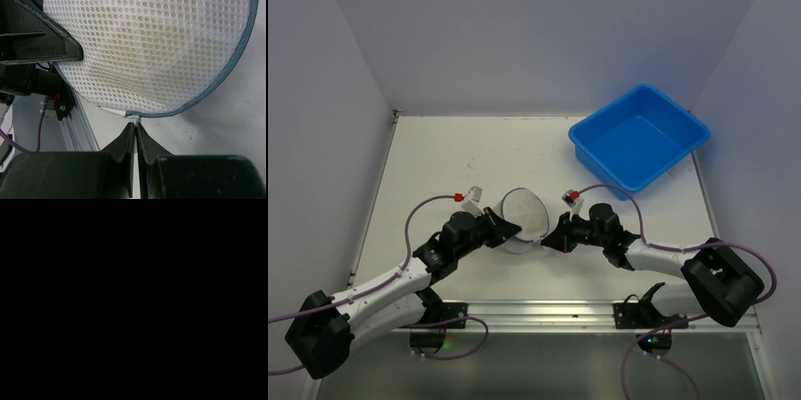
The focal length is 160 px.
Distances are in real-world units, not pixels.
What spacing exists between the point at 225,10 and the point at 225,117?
0.378 ft

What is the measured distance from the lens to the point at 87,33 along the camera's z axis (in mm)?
122

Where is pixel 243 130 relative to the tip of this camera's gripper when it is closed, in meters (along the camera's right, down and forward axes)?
(0.110, 0.011, 0.014)

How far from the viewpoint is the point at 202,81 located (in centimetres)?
11.5

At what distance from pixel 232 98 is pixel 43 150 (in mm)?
480

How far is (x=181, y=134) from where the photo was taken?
0.21 meters

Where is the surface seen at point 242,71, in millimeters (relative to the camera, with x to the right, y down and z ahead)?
(114, -33, 174)

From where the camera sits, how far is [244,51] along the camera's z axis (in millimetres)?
176

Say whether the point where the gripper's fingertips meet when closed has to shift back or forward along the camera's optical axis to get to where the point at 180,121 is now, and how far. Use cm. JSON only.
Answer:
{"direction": "forward", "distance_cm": 6.1}

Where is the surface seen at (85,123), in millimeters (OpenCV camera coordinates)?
(-107, 44, 345)

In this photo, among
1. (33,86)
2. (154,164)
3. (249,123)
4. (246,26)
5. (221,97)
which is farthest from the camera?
(33,86)

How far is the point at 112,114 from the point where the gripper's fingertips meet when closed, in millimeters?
155

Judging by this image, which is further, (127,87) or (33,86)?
(33,86)

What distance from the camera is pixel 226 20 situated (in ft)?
0.32

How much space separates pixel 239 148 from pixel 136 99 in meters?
0.12

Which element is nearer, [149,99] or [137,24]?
[137,24]

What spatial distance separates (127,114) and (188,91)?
5.2cm

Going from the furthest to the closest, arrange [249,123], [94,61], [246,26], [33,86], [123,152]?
[33,86] > [249,123] > [94,61] > [246,26] > [123,152]

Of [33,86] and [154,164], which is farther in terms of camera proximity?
[33,86]

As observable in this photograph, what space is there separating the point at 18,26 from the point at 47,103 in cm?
36.5

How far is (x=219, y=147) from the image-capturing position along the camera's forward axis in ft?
0.57

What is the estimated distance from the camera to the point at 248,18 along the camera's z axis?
0.325 ft

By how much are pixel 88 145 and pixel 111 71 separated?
0.24 meters

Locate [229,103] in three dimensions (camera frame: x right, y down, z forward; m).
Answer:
(0.102, 0.001, 0.177)

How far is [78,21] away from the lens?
121mm

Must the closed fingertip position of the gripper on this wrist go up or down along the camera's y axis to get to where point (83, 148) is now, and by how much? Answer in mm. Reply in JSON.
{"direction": "down", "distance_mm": 78}

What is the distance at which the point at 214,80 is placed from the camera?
0.375 ft
